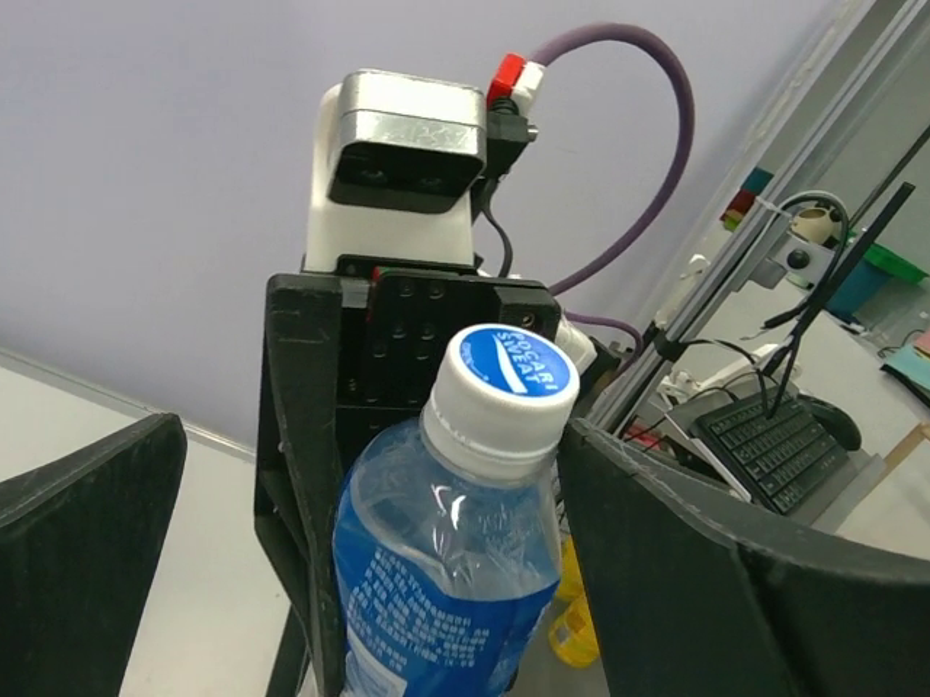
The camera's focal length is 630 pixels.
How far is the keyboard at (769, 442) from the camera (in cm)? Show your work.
Actual span ≈ 12.6 cm
Edges: (733, 404), (814, 489)
Apparent span = √((814 - 733)² + (489 - 404)²) = 117 px
Depth = focal length · actual span / apparent span = 630 · 12.6 / 117 = 67.8 cm
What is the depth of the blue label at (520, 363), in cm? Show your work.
Actual span ≈ 2.4 cm
Edges: (461, 351), (569, 373)
Apparent span = √((569 - 461)² + (373 - 351)²) = 110 px
Depth = focal length · actual span / apparent span = 630 · 2.4 / 110 = 13.7 cm
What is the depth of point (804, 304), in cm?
61.7
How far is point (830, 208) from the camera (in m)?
0.687
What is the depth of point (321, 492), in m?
0.187
